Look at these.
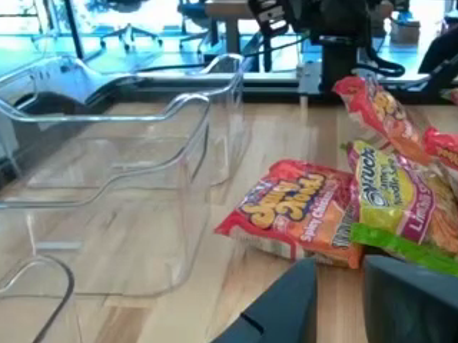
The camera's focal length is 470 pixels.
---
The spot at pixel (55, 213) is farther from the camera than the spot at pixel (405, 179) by 10.5cm.
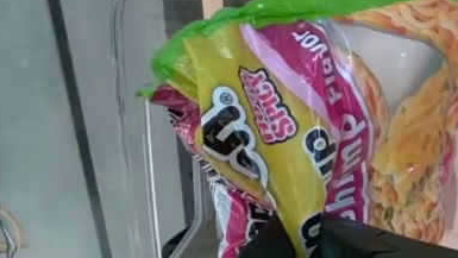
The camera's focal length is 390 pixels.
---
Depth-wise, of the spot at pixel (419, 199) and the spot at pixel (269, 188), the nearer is the spot at pixel (269, 188).
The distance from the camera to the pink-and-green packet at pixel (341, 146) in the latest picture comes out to 9.2cm.
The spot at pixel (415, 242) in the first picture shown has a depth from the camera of 33.1cm.
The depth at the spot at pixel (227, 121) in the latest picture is 9.1cm.
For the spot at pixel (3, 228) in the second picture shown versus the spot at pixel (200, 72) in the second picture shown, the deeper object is the spot at pixel (3, 228) in the second picture shown.
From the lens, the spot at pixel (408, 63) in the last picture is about 10.2cm away.
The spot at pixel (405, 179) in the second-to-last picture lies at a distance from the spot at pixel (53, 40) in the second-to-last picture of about 382.3cm.
